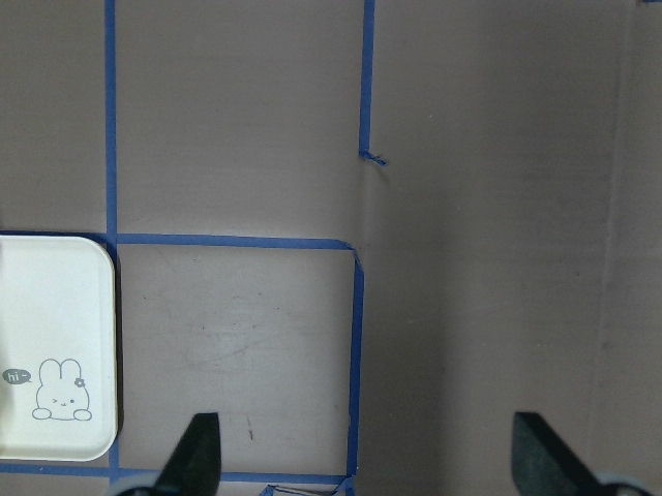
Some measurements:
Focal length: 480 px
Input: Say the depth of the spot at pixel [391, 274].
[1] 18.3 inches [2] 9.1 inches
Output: [1] 18.3 inches
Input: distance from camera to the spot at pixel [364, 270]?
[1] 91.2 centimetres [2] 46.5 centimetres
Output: [2] 46.5 centimetres
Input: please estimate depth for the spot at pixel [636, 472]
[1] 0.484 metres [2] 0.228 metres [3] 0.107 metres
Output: [1] 0.484 metres
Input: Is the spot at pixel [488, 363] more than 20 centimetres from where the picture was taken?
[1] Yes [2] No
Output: [1] Yes
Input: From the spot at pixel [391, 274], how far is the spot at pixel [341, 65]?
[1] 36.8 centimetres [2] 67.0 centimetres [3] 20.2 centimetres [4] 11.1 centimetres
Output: [3] 20.2 centimetres
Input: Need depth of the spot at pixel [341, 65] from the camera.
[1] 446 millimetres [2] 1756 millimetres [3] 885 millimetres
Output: [1] 446 millimetres
